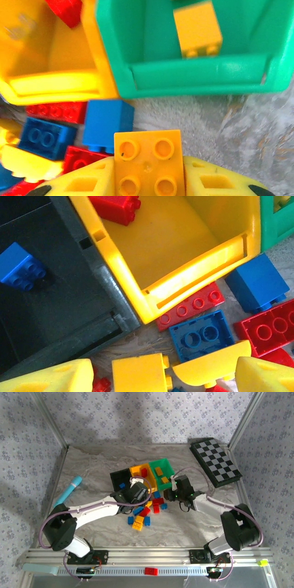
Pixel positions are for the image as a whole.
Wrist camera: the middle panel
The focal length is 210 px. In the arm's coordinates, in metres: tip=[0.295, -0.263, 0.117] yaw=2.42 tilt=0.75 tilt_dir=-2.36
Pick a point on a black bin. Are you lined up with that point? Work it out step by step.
Black bin: at (50, 312)
Spot straight below the gripper: (157, 364)
Gap right in the image: about -0.099 m
Gap up in the image: about 0.045 m
Image right, in the arm's axes = (cos(yaw), sin(yaw)) = (cos(2.42), sin(2.42)) = (-0.751, 0.661)
Image up, in the arm's axes = (-sin(yaw), cos(yaw)) = (-0.661, -0.751)
Move = gap right * image right + gap up * image up = -0.099 * (-0.751, 0.661) + 0.045 * (-0.661, -0.751) = (0.045, -0.099) m
Target = tip + move = (0.295, -0.263) + (0.045, -0.099) = (0.340, -0.362) m
Length of the move = sqrt(0.045^2 + (-0.099)^2) = 0.109 m
Lined up (within 0.02 m)? 0.109 >= 0.02, so no
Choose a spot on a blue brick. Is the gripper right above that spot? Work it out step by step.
Blue brick: at (16, 266)
Spot straight below the gripper: (157, 364)
Gap right in the image: about -0.118 m
Gap up in the image: about 0.076 m
Image right, in the arm's axes = (cos(yaw), sin(yaw)) = (cos(2.42), sin(2.42)) = (-0.751, 0.661)
Image up, in the arm's axes = (-sin(yaw), cos(yaw)) = (-0.661, -0.751)
Move = gap right * image right + gap up * image up = -0.118 * (-0.751, 0.661) + 0.076 * (-0.661, -0.751) = (0.038, -0.135) m
Target = tip + move = (0.295, -0.263) + (0.038, -0.135) = (0.333, -0.398) m
Length of the move = sqrt(0.038^2 + (-0.135)^2) = 0.140 m
Lined up (within 0.02 m)? 0.140 >= 0.02, so no
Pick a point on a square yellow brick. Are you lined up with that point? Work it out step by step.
Square yellow brick: at (138, 378)
Spot straight below the gripper: (157, 364)
Gap right in the image: about -0.013 m
Gap up in the image: about -0.010 m
Image right, in the arm's axes = (cos(yaw), sin(yaw)) = (cos(2.42), sin(2.42)) = (-0.751, 0.661)
Image up, in the arm's axes = (-sin(yaw), cos(yaw)) = (-0.661, -0.751)
Move = gap right * image right + gap up * image up = -0.013 * (-0.751, 0.661) + (-0.010) * (-0.661, -0.751) = (0.016, -0.001) m
Target = tip + move = (0.295, -0.263) + (0.016, -0.001) = (0.311, -0.264) m
Length of the move = sqrt(0.016^2 + (-0.001)^2) = 0.016 m
Lined up (within 0.02 m)? 0.016 < 0.02, so yes
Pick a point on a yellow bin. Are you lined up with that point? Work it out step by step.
Yellow bin: at (200, 269)
Spot straight below the gripper: (157, 364)
Gap right in the image: about 0.034 m
Gap up in the image: about 0.072 m
Image right, in the arm's axes = (cos(yaw), sin(yaw)) = (cos(2.42), sin(2.42)) = (-0.751, 0.661)
Image up, in the arm's axes = (-sin(yaw), cos(yaw)) = (-0.661, -0.751)
Move = gap right * image right + gap up * image up = 0.034 * (-0.751, 0.661) + 0.072 * (-0.661, -0.751) = (-0.073, -0.032) m
Target = tip + move = (0.295, -0.263) + (-0.073, -0.032) = (0.222, -0.295) m
Length of the move = sqrt((-0.073)^2 + (-0.032)^2) = 0.080 m
Lined up (within 0.02 m)? 0.080 >= 0.02, so no
